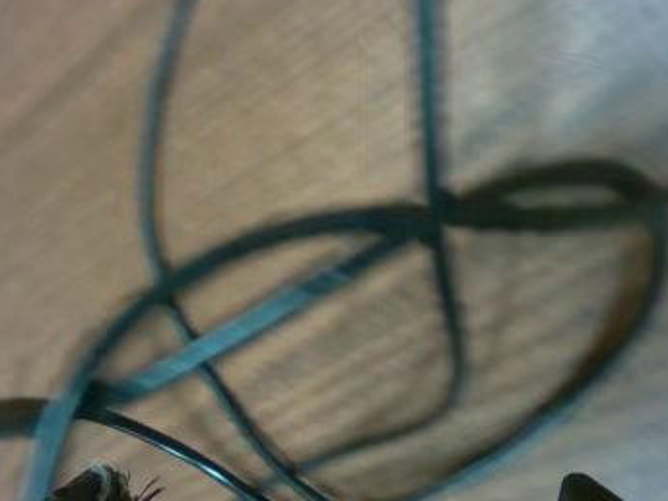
[INFO] farther of the point at (x=103, y=404) and the point at (x=548, y=278): point at (x=103, y=404)
[INFO] range the point at (x=103, y=404) to the point at (x=645, y=208) (millimetres): 216
[INFO] camera range to the point at (x=525, y=348) (millimetres): 169
[INFO] camera-to-point at (x=645, y=208) distance (millimetres): 151
[INFO] line length the point at (x=548, y=278) to the point at (x=181, y=393) (millimetres): 143
[INFO] true distance the point at (x=72, y=251) to the point at (x=525, y=348) (millimetres): 182
[INFO] lens-to-point at (x=72, y=251) distance (millimetres): 257
[INFO] the point at (x=158, y=65) depth (from camera) (millimetres): 222
